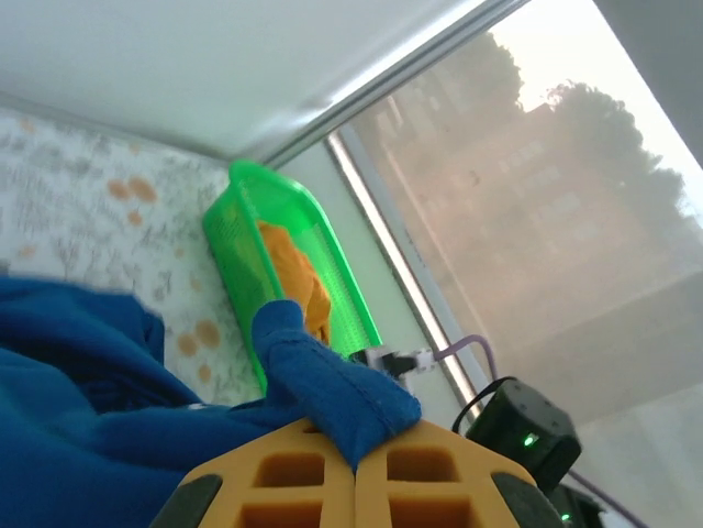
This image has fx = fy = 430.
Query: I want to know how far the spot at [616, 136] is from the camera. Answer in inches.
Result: 27.0
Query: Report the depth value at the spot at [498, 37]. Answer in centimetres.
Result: 74.3
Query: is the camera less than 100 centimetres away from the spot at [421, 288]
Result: Yes.
